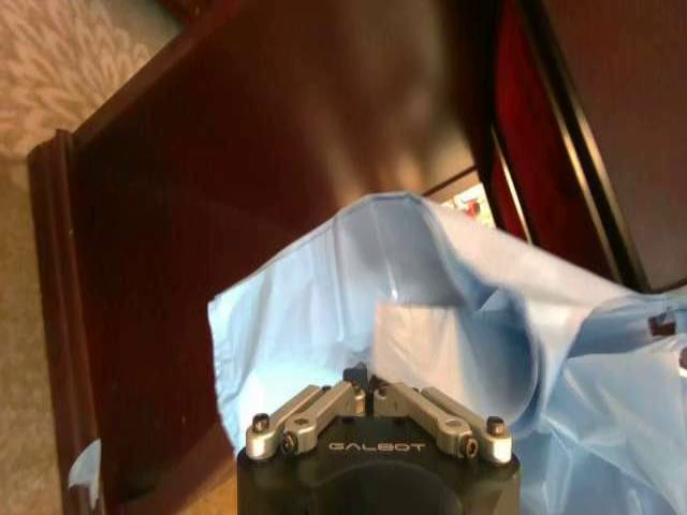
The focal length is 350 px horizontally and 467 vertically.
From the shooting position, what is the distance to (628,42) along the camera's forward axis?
285 millimetres

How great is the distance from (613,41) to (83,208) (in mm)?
629

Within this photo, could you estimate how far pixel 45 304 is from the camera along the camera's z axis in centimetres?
47.6

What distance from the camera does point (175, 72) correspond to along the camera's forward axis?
45.0cm

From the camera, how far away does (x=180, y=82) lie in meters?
0.458

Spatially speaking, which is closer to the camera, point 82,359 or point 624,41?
point 624,41

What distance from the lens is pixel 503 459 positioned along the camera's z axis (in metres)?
0.126

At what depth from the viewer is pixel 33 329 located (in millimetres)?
463

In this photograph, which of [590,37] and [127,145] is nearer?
[590,37]

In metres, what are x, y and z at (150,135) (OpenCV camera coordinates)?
(-0.283, -0.134, 0.497)

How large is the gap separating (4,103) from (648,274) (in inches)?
31.13

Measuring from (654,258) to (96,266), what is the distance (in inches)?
24.55

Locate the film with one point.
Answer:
(429, 322)

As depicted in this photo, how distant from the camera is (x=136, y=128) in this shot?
1.597 ft

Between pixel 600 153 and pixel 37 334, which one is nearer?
pixel 600 153

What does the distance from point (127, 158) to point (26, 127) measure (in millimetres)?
163

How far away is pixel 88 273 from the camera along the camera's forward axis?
0.471m

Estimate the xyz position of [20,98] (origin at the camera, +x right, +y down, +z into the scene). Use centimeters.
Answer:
(-49.5, -18.4, 52.7)
